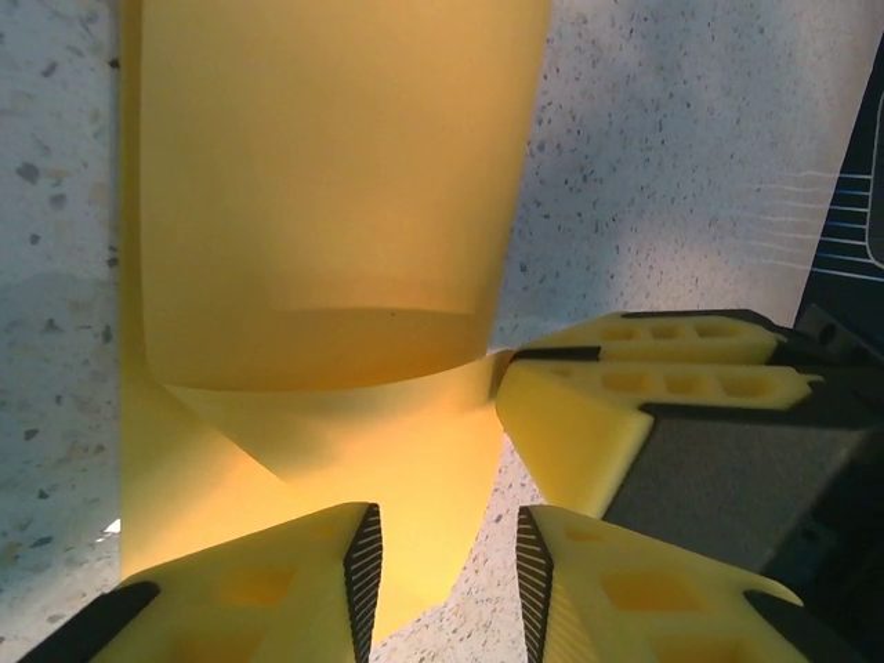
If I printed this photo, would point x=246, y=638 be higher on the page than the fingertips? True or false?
false
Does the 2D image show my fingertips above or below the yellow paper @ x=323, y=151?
below
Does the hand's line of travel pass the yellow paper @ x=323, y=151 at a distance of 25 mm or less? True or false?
false
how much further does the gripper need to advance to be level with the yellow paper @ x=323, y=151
about 3.8 cm
